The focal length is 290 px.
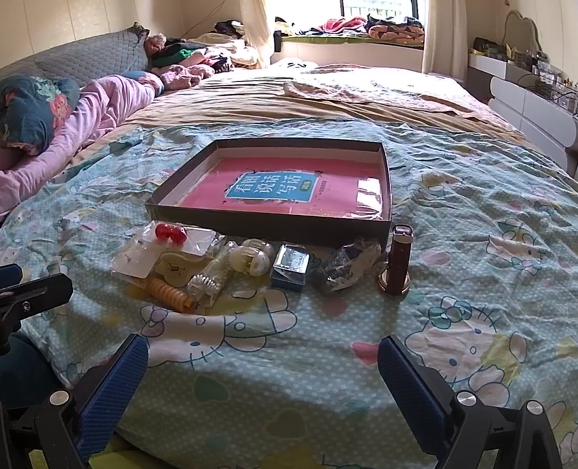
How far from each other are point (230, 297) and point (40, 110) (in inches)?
30.18

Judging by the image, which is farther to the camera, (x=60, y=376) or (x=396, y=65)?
(x=396, y=65)

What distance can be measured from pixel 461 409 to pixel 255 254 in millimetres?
217

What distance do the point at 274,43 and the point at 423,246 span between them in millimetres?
2918

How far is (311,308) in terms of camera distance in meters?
0.242

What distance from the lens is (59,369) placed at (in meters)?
0.204

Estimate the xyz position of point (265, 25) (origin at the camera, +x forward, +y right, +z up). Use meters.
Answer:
(2.157, -0.165, 1.990)

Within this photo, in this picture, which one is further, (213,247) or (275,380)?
(213,247)

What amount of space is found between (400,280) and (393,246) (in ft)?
0.105

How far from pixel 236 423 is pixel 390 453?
0.116m

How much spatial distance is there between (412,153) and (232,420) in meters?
0.511

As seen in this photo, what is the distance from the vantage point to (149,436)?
0.176 m

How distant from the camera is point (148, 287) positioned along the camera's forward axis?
0.254 metres

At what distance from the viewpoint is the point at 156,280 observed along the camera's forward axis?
0.257m

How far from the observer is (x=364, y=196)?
37.4 cm

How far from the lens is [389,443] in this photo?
14.9cm

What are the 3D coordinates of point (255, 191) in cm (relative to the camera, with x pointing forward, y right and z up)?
(40.0, -4.7, 6.1)

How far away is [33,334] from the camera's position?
0.723ft

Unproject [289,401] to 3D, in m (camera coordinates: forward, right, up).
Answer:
(0.172, 0.002, -0.115)

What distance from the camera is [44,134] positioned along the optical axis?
1.747 feet

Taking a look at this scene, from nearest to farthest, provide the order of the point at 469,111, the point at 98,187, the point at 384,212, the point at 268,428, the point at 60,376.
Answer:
1. the point at 268,428
2. the point at 60,376
3. the point at 384,212
4. the point at 98,187
5. the point at 469,111

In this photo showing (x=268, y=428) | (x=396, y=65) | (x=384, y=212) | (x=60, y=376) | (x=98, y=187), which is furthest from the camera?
(x=396, y=65)

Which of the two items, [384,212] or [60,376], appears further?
[384,212]
